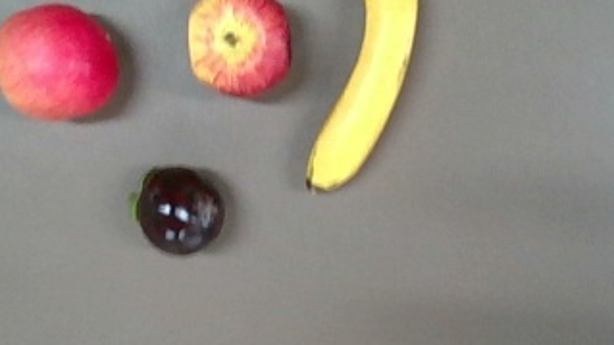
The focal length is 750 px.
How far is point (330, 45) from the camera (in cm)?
51.9
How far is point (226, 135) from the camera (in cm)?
53.4
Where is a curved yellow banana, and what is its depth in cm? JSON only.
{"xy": [366, 39], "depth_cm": 48.1}
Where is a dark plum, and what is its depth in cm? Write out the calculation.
Pixel: (179, 209)
Edges: (135, 212), (224, 212)
Size in pixels = 224 - 135 = 89 px
Physical size ≈ 5.9 cm
Depth = focal length × physical size / size in pixels = 750 × 5.9 / 89 = 49.7 cm
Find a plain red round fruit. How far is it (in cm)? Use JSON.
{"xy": [56, 62], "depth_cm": 46.2}
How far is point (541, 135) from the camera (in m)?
0.52
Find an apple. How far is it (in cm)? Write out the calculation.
Pixel: (241, 41)
Edges: (187, 41), (291, 41)
Size in pixels = 291 - 187 = 104 px
Physical size ≈ 6.4 cm
Depth = focal length × physical size / size in pixels = 750 × 6.4 / 104 = 46.2 cm
